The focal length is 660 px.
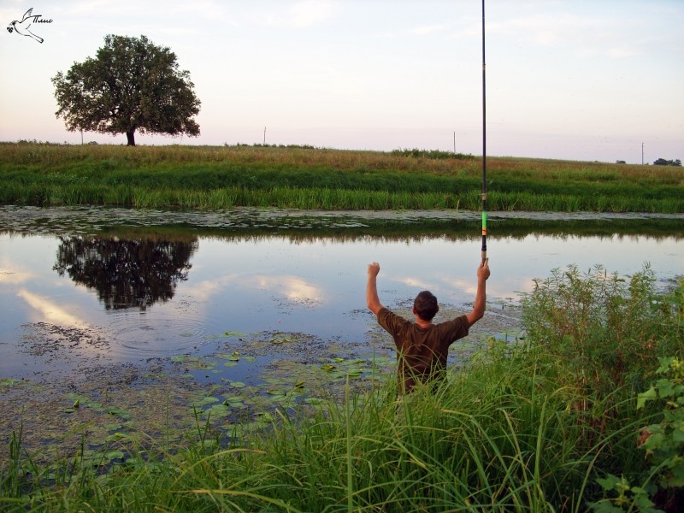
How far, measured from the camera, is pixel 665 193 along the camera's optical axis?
33.9 metres

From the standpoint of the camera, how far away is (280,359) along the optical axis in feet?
22.7

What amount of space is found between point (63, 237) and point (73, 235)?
328 mm

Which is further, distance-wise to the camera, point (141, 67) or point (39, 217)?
point (141, 67)

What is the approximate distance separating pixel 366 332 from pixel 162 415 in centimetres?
343

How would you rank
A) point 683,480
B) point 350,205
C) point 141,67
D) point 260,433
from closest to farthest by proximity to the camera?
point 683,480, point 260,433, point 350,205, point 141,67

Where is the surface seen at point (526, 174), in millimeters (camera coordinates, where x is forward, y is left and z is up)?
(36594, -10178, 4510)

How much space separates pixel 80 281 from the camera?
11047 mm

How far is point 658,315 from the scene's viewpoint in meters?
4.70

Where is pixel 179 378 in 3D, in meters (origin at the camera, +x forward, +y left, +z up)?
(6.23, 1.53, -1.15)

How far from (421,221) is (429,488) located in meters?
19.5

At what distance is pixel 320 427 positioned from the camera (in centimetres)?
370

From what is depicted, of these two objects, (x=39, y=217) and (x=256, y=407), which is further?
(x=39, y=217)

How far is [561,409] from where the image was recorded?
415 centimetres

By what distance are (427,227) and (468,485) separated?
17.6m

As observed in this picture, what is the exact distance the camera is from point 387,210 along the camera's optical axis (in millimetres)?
25469

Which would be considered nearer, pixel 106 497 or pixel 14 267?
pixel 106 497

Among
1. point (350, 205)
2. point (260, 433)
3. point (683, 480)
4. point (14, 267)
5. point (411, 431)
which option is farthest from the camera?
point (350, 205)

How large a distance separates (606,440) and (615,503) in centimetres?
49

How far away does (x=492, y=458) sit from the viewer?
338 cm

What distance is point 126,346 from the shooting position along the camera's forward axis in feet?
24.0

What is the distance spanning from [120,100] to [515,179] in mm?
33142

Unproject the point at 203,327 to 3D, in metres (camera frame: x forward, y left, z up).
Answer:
(8.24, 1.72, -0.88)
